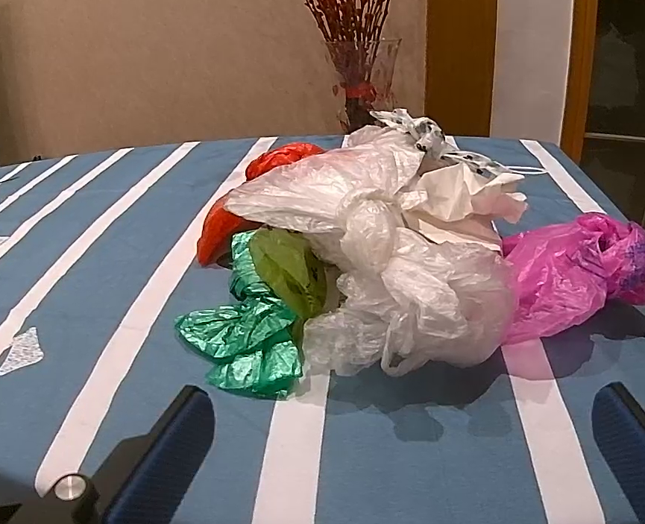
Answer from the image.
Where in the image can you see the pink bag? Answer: [579, 268]
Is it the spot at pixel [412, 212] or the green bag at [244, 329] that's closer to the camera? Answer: the green bag at [244, 329]
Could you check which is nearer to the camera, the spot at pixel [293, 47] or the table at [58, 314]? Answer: the table at [58, 314]
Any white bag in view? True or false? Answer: true
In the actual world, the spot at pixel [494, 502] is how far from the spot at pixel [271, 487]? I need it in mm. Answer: roughly 106 millimetres
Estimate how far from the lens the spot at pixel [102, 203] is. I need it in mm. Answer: roughly 532 millimetres
